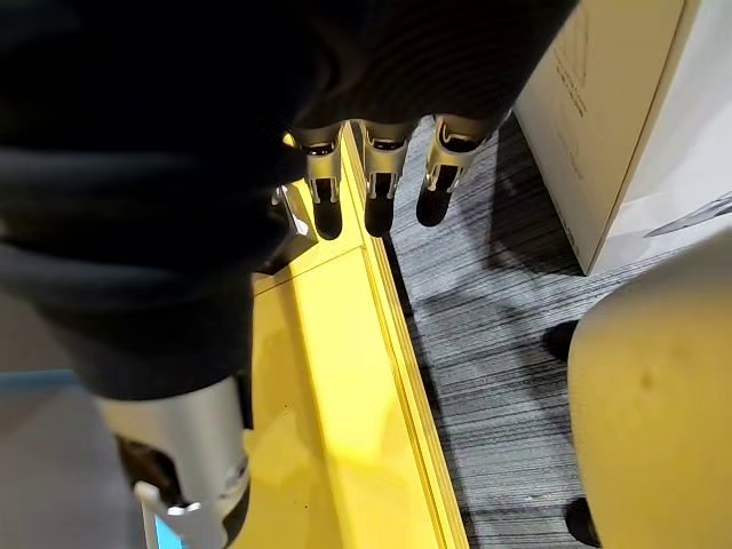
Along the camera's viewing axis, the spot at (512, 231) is 55.7 cm out.
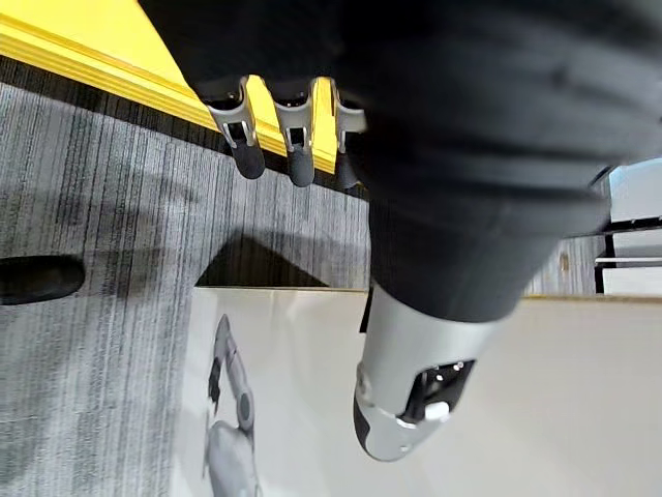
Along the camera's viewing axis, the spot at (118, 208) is 52.7 cm out.
